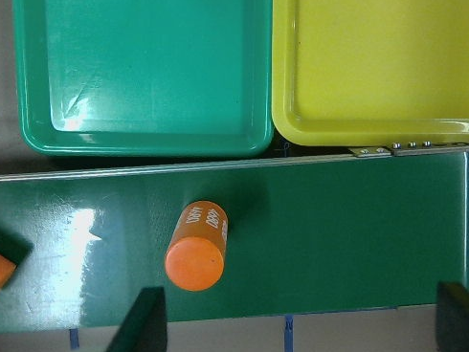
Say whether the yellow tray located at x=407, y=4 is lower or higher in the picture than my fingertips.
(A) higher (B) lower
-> A
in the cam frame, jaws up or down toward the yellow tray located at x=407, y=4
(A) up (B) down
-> A
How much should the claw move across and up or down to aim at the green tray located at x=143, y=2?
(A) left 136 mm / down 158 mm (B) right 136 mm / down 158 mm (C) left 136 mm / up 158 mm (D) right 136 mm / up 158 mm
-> C
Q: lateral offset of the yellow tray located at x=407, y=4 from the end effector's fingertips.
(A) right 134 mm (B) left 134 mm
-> A
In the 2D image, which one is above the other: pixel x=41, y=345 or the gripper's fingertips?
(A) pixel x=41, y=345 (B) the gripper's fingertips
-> B
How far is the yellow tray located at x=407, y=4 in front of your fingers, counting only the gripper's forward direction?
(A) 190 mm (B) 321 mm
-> B
